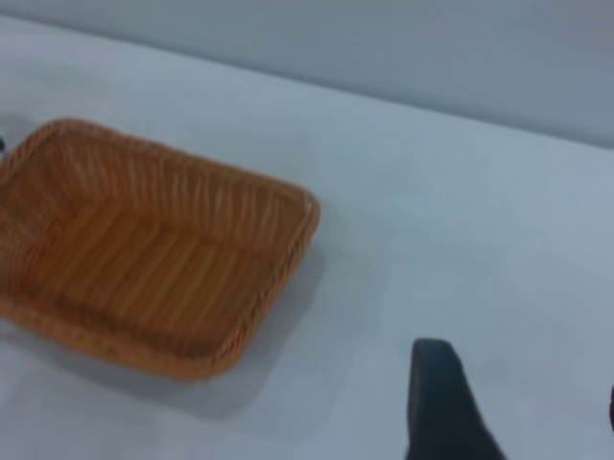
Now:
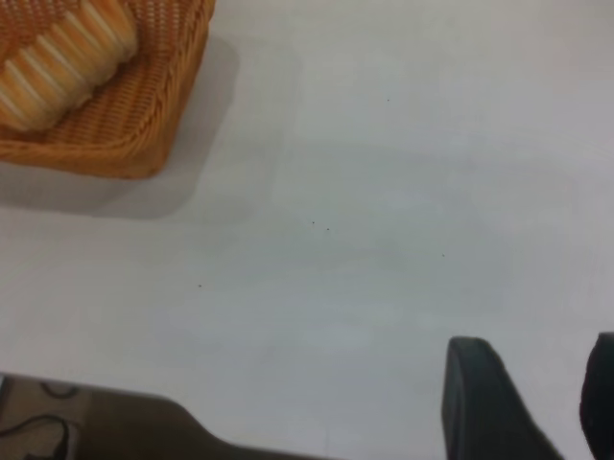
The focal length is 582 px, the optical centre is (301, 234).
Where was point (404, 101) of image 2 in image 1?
[482, 343]
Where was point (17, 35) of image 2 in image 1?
[130, 205]
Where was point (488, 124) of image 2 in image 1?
[567, 389]
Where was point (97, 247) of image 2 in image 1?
[154, 440]
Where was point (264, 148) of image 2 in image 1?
[334, 364]
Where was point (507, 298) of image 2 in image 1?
out of view
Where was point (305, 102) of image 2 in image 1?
[382, 323]
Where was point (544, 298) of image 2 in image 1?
out of view
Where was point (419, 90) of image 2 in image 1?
[499, 335]
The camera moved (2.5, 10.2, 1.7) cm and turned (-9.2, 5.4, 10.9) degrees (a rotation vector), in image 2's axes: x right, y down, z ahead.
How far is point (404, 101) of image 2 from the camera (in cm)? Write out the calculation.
Match in image 1: (482, 343)
Lens distortion: small
Without the rotation = (482, 343) rotated by (9.2, -5.4, -10.9) degrees = (430, 218)
Shift in y = 218 - 101 = 117 px
Pixels from centre = 218 - 234 = -16 px
Depth = (focal length * move down - pixels from centre * move ahead) / shift = (582 * 10.2 - (-16) * 1.7) / 117 = (5936.4 - (-27.2)) / 117 = 5963.6 / 117 = 51.0 cm
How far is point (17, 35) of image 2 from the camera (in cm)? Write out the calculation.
Match in image 1: (130, 205)
Lens distortion: small
Without the rotation = (130, 205) rotated by (9.2, -5.4, -10.9) degrees = (54, 148)
Shift in y = 148 - 35 = 113 px
Pixels from centre = 148 - 234 = -86 px
Depth = (focal length * move down - pixels from centre * move ahead) / shift = (582 * 10.2 - (-86) * 1.7) / 113 = (5936.4 - (-146.2)) / 113 = 6082.6 / 113 = 53.8 cm
